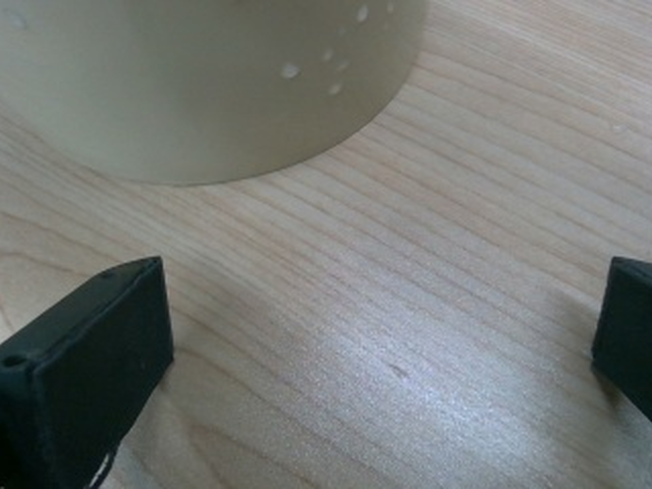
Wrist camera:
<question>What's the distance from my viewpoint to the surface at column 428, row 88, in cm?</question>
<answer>13.2 cm.</answer>
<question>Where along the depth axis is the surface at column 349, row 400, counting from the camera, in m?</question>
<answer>0.094 m.</answer>
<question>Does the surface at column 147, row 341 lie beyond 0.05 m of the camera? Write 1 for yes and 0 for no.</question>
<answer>1</answer>
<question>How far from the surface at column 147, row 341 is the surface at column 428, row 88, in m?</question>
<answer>0.104 m.</answer>
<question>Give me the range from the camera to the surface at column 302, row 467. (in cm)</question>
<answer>8.8 cm.</answer>
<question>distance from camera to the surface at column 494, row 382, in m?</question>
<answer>0.094 m.</answer>
